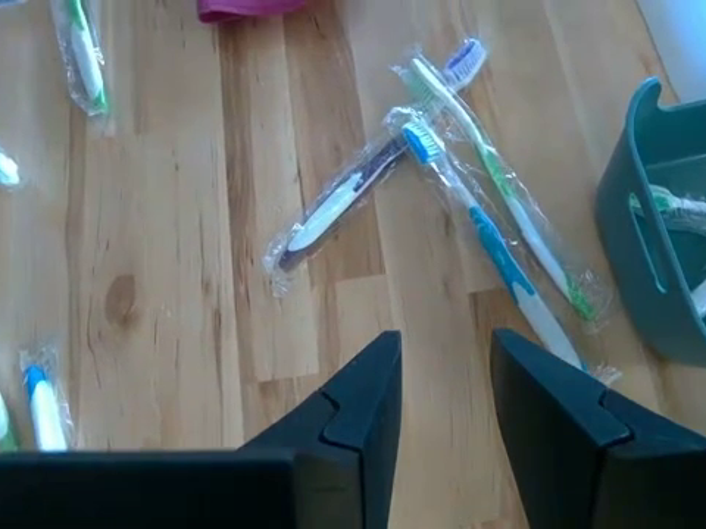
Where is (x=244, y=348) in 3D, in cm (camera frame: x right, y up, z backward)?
(-5.9, -4.7, -27.3)

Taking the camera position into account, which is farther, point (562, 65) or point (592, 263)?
point (562, 65)

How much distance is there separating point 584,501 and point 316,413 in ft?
0.124

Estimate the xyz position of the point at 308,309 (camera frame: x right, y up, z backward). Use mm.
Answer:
(-24, -25, -274)

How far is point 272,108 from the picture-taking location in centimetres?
31.2

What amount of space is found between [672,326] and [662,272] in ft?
0.082

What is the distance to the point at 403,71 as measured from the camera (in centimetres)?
30.6

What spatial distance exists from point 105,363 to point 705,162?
365mm

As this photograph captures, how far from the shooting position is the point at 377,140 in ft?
0.968

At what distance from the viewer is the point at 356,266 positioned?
0.911 ft

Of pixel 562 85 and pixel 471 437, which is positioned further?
pixel 562 85

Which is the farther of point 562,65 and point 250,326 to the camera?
point 562,65

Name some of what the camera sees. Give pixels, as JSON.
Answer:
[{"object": "grey bin", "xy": [693, 279]}]

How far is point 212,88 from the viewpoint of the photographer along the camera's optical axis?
0.320m

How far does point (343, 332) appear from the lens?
0.268 meters

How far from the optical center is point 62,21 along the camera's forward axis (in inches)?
13.53

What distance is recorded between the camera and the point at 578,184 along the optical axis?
27.4cm

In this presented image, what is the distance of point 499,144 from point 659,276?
126 mm
